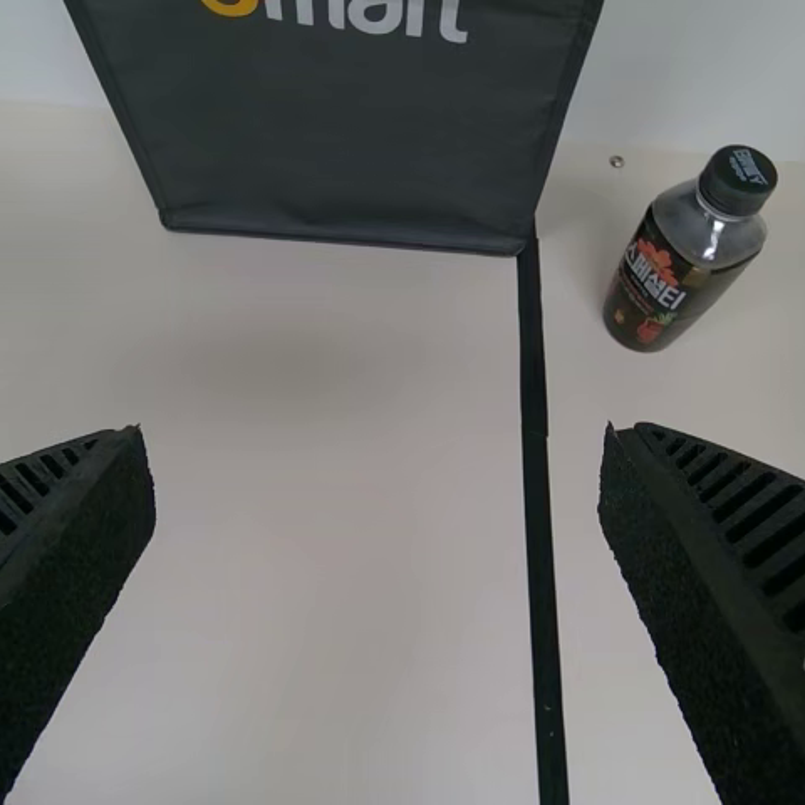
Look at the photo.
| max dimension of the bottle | 162 mm. |
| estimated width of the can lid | 36 mm. |
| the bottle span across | 71 mm. |
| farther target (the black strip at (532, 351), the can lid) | The black strip. |
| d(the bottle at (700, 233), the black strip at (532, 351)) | 149 mm. |
